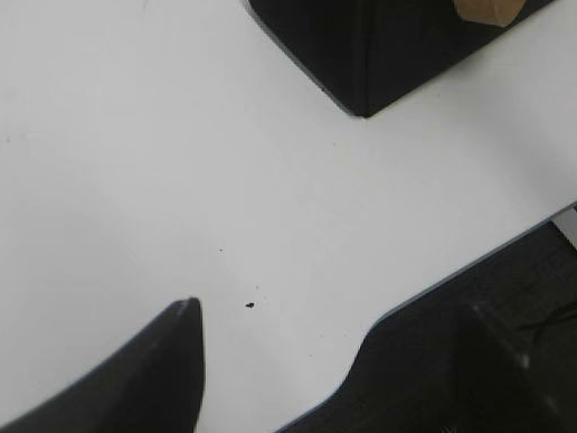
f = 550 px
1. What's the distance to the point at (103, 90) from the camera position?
around 416 mm
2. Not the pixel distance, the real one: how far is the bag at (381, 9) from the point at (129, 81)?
around 200 mm
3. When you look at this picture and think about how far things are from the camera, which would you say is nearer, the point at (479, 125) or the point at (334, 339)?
the point at (334, 339)
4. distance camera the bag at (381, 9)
around 333 mm
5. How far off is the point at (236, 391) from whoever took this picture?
around 320 mm
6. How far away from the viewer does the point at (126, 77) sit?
around 422 mm
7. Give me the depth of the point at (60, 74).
around 423 mm
